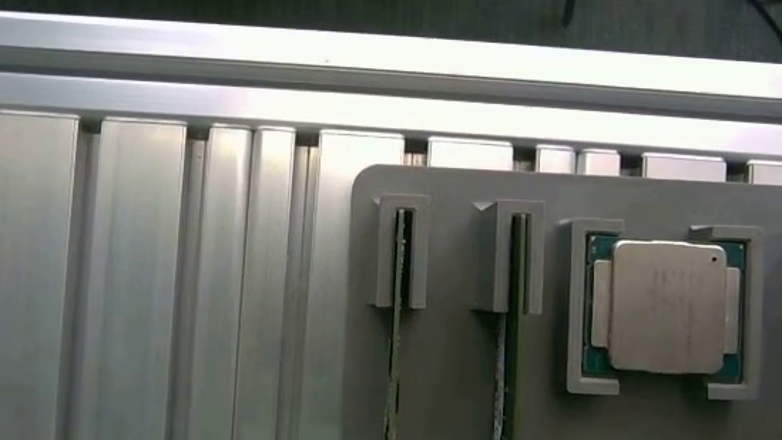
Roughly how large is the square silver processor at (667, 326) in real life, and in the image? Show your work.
Physical span ≈ 4.2 cm
Edges: (665, 372), (672, 242)
Span in the image = √((672 − 665)² + (372 − 242)²) = 130 px
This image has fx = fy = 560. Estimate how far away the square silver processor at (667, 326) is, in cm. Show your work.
Distance from the camera = focal length × physical span / span in the image = 560 × 4.2 / 130 = 18.1 cm
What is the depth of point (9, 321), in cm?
19.7
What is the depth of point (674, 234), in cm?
19.7
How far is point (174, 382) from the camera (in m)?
0.198
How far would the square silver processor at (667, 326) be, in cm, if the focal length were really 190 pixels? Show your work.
Distance from the camera = focal length × physical span / span in the image = 190 × 4.2 / 130 = 6.1 cm
